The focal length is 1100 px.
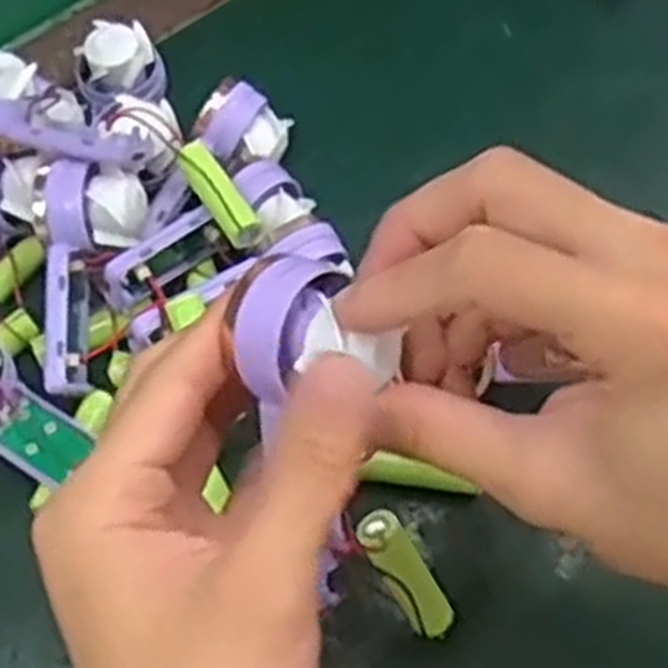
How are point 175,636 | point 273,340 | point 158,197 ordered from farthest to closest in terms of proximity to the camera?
point 158,197
point 273,340
point 175,636

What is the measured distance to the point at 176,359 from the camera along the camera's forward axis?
284mm

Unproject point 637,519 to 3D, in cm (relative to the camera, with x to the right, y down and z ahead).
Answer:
(7.2, 4.3, 26.2)

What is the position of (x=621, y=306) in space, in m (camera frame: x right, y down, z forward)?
(0.064, -0.006, 0.243)

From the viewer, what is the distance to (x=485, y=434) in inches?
10.73

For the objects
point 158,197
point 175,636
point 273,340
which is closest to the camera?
point 175,636

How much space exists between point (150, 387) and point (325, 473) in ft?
0.182

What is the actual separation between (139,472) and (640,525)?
0.120 metres

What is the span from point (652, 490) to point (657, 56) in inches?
12.25

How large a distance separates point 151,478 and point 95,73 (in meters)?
0.267

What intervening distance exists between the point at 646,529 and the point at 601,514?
0.036 ft

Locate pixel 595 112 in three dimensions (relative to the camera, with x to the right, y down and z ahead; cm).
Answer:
(12.2, -10.4, 50.3)

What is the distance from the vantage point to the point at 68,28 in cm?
53.8

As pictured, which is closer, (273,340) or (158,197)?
(273,340)

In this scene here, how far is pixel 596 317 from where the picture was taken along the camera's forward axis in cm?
24.5

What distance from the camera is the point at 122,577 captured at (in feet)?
0.833

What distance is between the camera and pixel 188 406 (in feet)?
0.931

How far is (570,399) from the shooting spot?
0.259 meters

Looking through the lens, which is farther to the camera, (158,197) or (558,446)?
(158,197)

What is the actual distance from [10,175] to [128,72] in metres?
0.081

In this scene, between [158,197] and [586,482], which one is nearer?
[586,482]

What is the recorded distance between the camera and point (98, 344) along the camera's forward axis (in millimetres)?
436

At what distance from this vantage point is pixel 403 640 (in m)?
0.385
